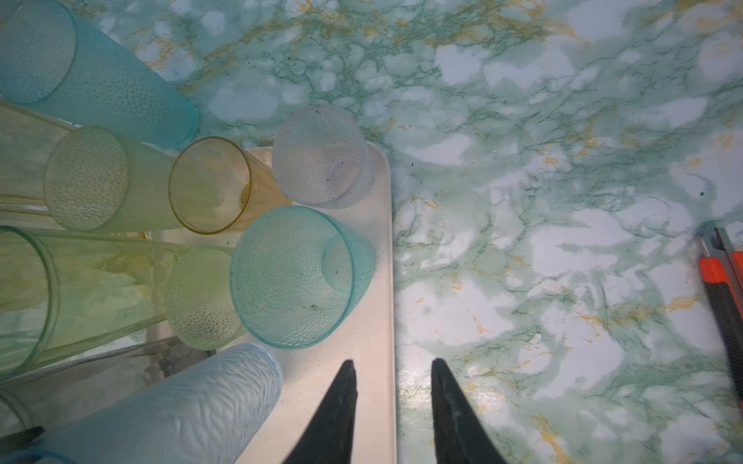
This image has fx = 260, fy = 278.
**Question:** Cutting the photo along a vertical line between the teal tumbler located at (323, 269) and the smooth green tumbler located at (106, 284), which half, left or right, would the smooth green tumbler located at (106, 284) end up in?
**Answer:** Left.

**Question:** Is the pixel column number of the smooth green tumbler located at (106, 284) higher than that of the image's centre column?
**Answer:** No.

